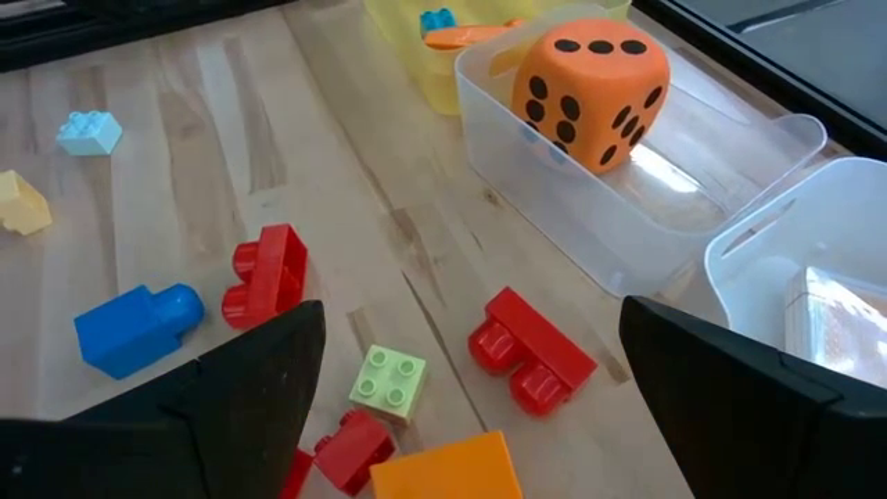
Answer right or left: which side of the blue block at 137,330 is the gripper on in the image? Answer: Right.
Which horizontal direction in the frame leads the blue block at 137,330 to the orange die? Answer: Right.
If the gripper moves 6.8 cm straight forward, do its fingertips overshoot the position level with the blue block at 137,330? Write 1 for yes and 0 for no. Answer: 0
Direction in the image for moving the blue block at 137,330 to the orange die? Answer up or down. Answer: Up.
